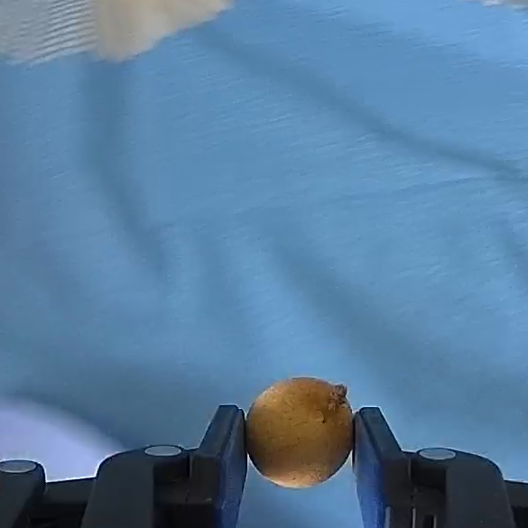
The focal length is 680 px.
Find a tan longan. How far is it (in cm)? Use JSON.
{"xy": [299, 430], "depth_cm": 13.2}
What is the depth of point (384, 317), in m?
0.297
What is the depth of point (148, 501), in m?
0.085
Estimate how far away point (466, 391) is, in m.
0.280
